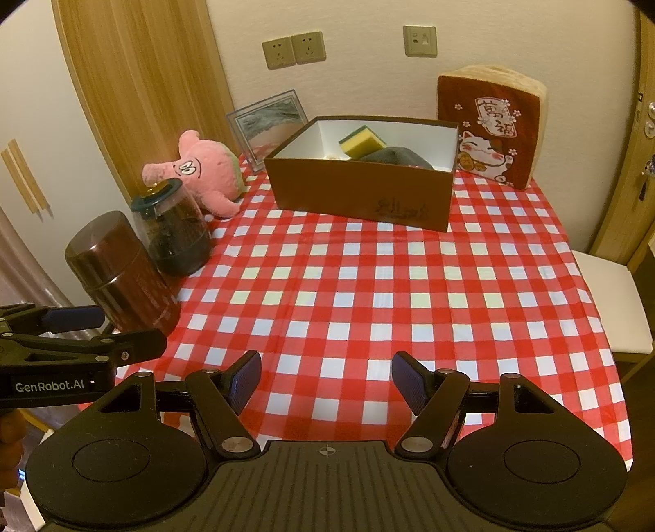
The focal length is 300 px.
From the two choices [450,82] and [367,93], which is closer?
[450,82]

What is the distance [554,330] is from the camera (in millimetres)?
329

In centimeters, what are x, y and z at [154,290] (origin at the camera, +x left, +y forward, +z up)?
(25.0, 39.2, -1.1)

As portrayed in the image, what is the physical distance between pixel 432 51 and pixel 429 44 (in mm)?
21

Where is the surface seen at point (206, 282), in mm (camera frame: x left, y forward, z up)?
(210, 500, 2)

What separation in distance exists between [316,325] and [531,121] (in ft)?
1.79

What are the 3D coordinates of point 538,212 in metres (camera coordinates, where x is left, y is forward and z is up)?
(-0.420, 0.492, 0.141)

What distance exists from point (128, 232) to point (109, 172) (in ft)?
0.71

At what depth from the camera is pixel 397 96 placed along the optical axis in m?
0.71

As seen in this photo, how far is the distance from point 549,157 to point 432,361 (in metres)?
0.83

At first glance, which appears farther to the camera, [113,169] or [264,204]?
[264,204]

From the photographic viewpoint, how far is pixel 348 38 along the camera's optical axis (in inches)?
23.80

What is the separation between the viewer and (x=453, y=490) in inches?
1.68

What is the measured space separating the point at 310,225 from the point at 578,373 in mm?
502

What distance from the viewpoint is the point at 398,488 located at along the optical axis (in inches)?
1.77

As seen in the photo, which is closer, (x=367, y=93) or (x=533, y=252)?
(x=533, y=252)

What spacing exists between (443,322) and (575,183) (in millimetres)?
861

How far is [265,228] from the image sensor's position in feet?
1.89

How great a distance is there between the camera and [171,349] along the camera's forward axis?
0.41 m

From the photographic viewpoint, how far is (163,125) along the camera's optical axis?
1.739 feet

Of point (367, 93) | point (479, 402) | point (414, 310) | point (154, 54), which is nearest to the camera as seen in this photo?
point (479, 402)

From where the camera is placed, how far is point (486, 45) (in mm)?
528

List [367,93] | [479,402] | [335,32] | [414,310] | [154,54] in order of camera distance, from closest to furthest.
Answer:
[479,402] < [414,310] < [154,54] < [335,32] < [367,93]
